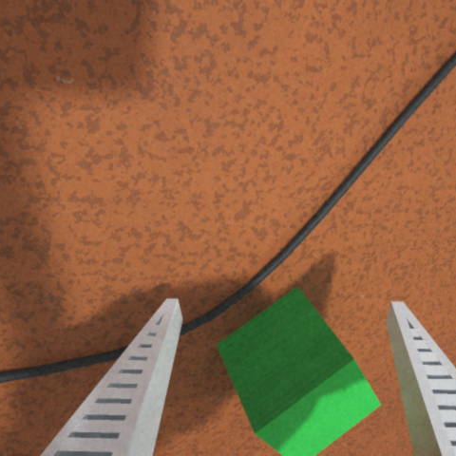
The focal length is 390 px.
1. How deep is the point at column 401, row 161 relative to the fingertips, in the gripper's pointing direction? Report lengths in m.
Around 0.058 metres forward.
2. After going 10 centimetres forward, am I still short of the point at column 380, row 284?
No
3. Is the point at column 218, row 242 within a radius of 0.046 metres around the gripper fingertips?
Yes
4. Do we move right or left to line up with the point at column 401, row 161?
Pretty sure it's right.
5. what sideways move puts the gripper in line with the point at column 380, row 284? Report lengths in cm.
Close to 4.9 centimetres to the right.
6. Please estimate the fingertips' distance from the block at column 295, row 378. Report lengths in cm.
Around 2.9 centimetres, I'd say.
